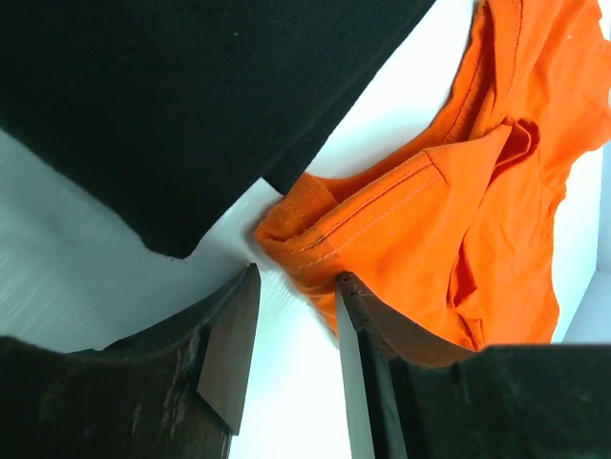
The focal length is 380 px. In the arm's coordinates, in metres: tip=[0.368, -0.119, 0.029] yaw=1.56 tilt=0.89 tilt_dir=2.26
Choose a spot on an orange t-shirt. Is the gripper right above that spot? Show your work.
Orange t-shirt: at (444, 227)
Going straight down, the gripper lands at: (289, 280)
Error right in the image ≈ 0.094 m
Error up in the image ≈ 0.003 m
Image right, in the arm's axes = (cos(yaw), sin(yaw)) = (cos(1.56), sin(1.56)) = (0.011, 1.000)
Image up, in the arm's axes = (-sin(yaw), cos(yaw)) = (-1.000, 0.011)
Move = error right × image right + error up × image up = 0.094 × (0.011, 1.000) + 0.003 × (-1.000, 0.011) = (-0.002, 0.094) m
Target = tip + move = (0.368, -0.119) + (-0.002, 0.094) = (0.366, -0.025) m
Distance to move = √((-0.002)² + 0.094²) = 0.094 m
Lined up (within 0.02 m)? 0.094 ≥ 0.02, so no
